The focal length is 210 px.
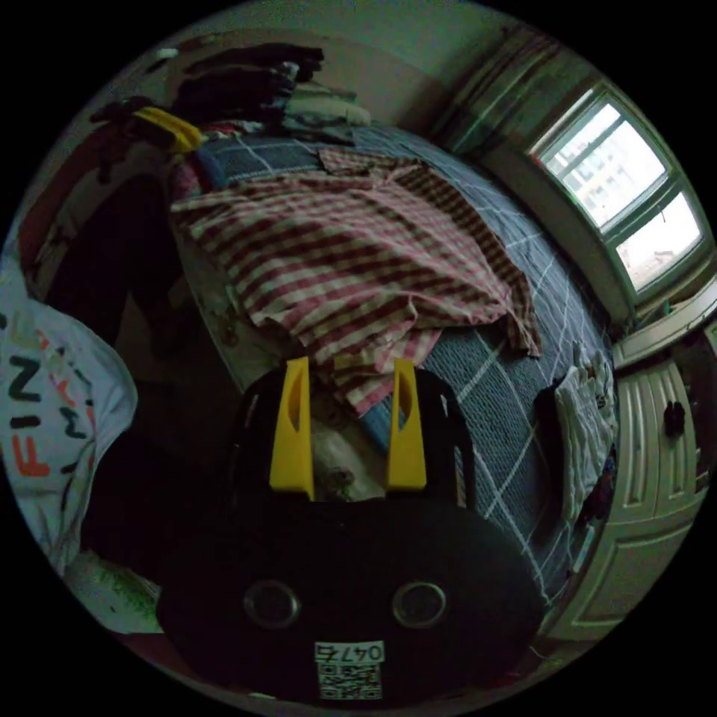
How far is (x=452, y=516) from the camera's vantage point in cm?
4.6

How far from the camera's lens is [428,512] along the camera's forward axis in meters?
0.046

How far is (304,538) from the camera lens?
41 millimetres

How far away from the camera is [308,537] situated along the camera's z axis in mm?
41

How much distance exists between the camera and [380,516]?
0.046m

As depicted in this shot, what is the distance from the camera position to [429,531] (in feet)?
0.138
